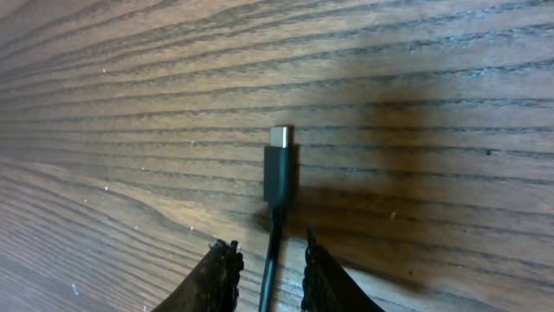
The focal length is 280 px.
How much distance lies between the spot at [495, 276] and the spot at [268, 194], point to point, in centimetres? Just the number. 7
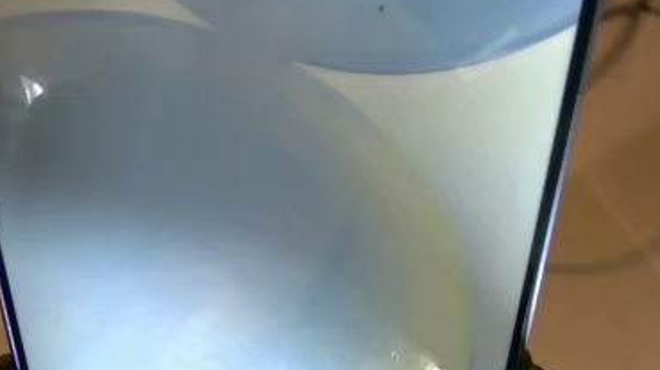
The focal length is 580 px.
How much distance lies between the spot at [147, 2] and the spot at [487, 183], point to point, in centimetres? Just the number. 5
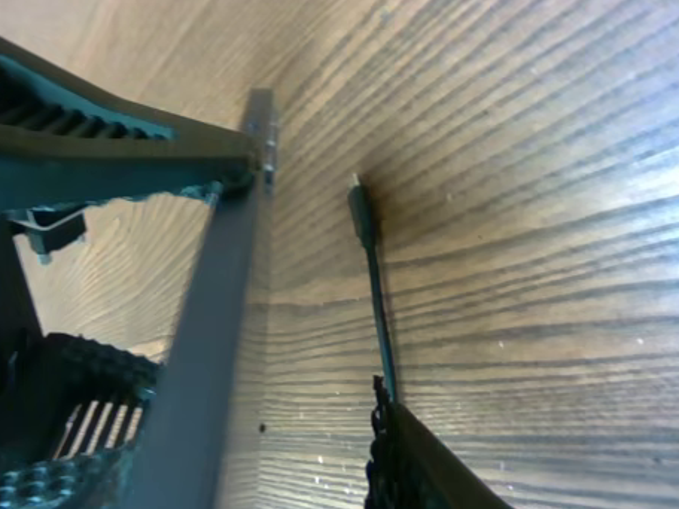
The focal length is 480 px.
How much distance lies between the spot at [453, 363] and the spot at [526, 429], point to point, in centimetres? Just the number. 3
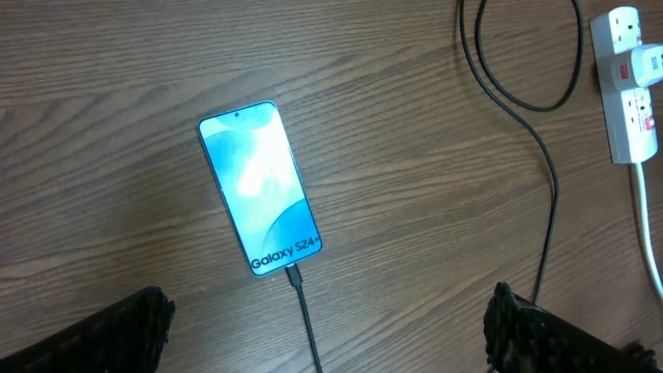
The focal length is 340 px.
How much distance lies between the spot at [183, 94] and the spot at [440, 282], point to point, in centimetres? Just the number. 34
